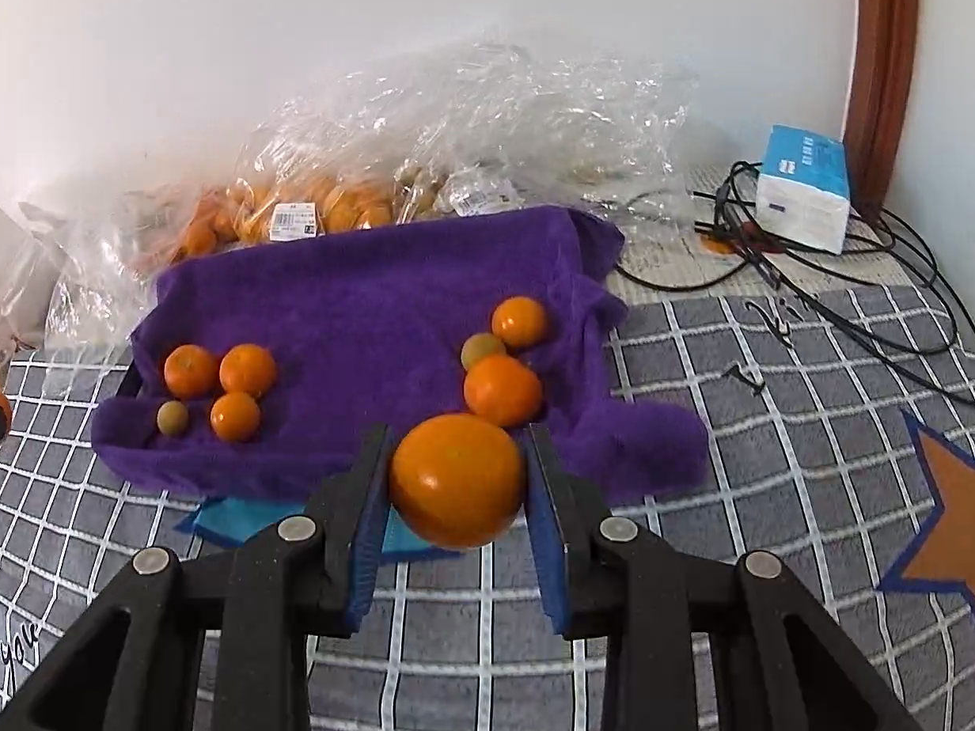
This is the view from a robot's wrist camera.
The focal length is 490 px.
<question>Someone mistakenly called the smaller of these two the bigger one. Which did they call bigger, the blue-white box at (805, 198) or the oval orange at (457, 473)?</question>
<answer>the oval orange</answer>
<question>In a smallest-to-largest lineup, would putting the oval orange at (457, 473) before the blue-white box at (805, 198) be a mistake?</question>
<answer>no</answer>
